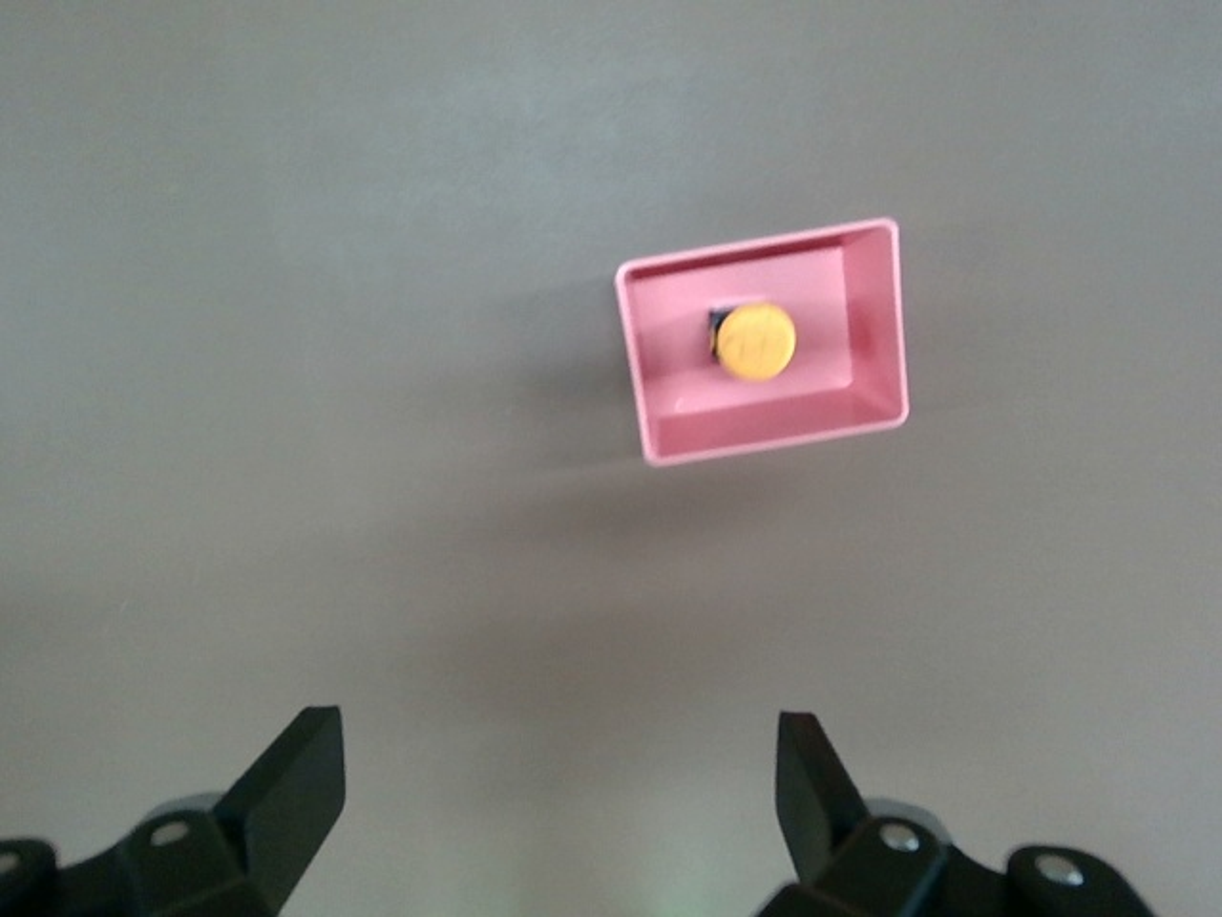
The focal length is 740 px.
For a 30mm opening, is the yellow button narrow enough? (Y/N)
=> N
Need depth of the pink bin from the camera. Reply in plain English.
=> The pink bin lies at roughly 462mm from the camera.
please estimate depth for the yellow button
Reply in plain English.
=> From the viewpoint of this photo, the yellow button is 374mm away.
